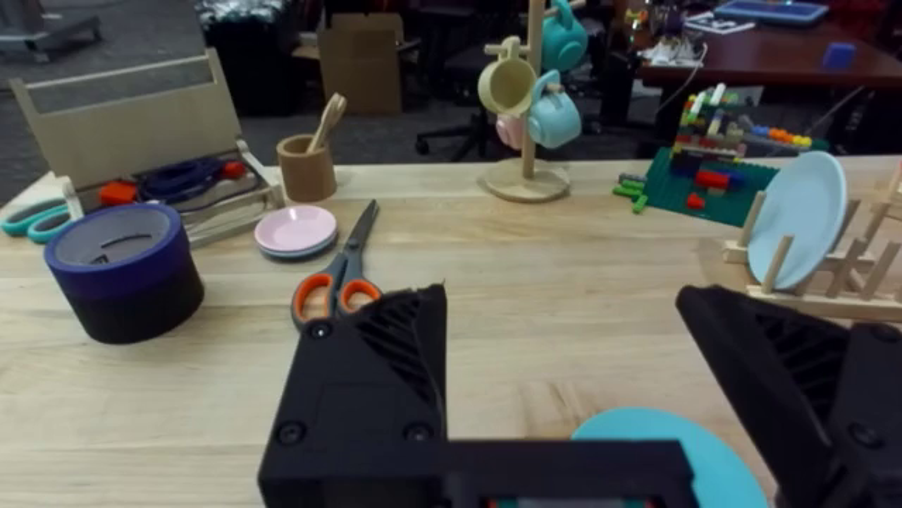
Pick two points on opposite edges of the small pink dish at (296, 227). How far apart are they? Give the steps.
Physical size ≈ 7.9 cm
Opposite edges: (255, 235), (335, 222)
Apparent size = sqrt((335 - 255)^2 + (235 - 222)^2) = 81 px
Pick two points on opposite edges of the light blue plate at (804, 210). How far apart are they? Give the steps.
Physical size ≈ 11.2 cm
Opposite edges: (777, 289), (821, 153)
Apparent size = sqrt((821 - 777)^2 + (289 - 153)^2) = 143 px
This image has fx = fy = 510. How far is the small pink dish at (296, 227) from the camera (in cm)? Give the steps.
Depth = focal length * physical size / apparent size = 510 * 7.9 / 81 = 49.7 cm
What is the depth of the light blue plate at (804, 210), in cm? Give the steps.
Depth = focal length * physical size / apparent size = 510 * 11.2 / 143 = 39.9 cm
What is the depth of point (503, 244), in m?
0.51
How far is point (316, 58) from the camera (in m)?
3.09
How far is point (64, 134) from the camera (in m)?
0.50
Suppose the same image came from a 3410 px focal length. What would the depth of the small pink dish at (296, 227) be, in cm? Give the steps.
Depth = focal length * physical size / apparent size = 3410 * 7.9 / 81 = 332.6 cm
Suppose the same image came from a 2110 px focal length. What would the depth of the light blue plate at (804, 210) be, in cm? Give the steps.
Depth = focal length * physical size / apparent size = 2110 * 11.2 / 143 = 165.3 cm
